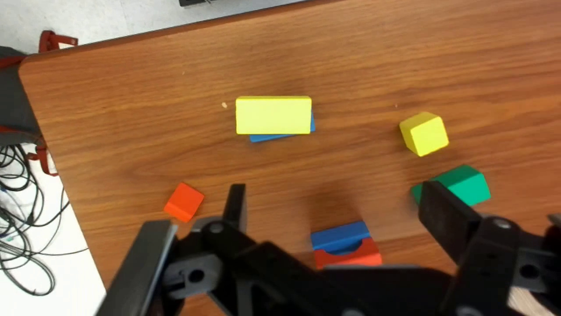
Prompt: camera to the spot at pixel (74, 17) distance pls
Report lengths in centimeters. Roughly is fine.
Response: 101 cm.

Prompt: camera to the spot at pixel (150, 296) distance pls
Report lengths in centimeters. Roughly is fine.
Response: 8 cm.

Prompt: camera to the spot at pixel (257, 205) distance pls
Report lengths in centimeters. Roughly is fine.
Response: 35 cm.

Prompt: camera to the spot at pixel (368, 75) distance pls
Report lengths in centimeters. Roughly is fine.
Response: 30 cm.

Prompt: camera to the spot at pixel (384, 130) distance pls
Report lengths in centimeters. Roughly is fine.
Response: 32 cm.

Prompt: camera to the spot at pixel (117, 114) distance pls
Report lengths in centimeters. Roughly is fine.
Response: 32 cm.

